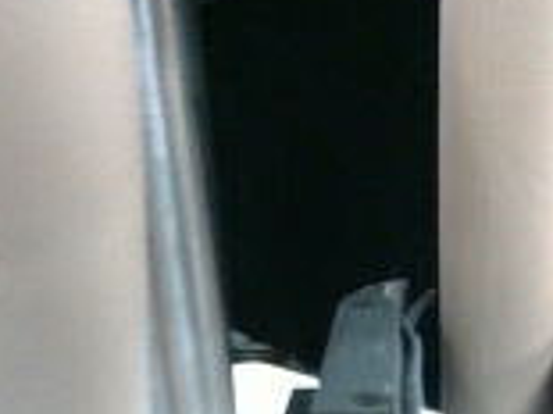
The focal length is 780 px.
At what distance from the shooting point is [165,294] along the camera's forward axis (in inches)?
4.55

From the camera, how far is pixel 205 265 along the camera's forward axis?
0.386 feet

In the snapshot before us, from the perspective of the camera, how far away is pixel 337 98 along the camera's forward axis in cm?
132.8

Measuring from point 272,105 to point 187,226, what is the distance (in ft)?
4.277

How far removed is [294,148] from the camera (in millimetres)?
1407

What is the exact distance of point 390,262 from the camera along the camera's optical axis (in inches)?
53.90

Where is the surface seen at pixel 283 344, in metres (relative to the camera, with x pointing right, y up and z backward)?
(0.017, -0.279, -1.581)

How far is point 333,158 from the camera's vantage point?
53.86 inches

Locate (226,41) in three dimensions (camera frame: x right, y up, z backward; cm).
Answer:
(-7.7, 28.2, -141.2)

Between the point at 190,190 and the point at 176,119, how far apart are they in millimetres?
10

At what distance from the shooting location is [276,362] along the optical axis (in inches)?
62.00

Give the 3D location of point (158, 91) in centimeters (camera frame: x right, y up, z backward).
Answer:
(-1.4, 1.4, -10.5)

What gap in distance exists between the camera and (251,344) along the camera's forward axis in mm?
1609

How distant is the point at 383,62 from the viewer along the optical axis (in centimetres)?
126.2
